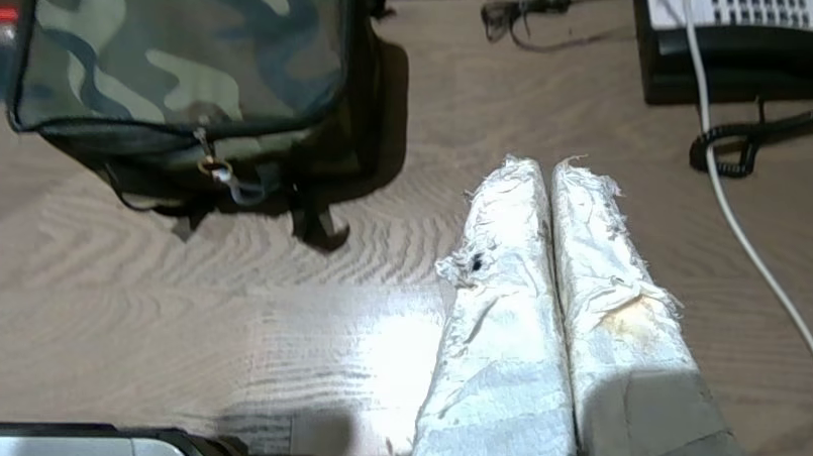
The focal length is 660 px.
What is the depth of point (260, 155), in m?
0.615
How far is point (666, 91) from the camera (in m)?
0.739
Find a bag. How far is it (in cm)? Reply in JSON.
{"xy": [197, 82], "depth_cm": 60.4}
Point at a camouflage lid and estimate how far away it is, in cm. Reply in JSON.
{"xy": [188, 36], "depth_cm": 61.3}
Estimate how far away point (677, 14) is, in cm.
73.6
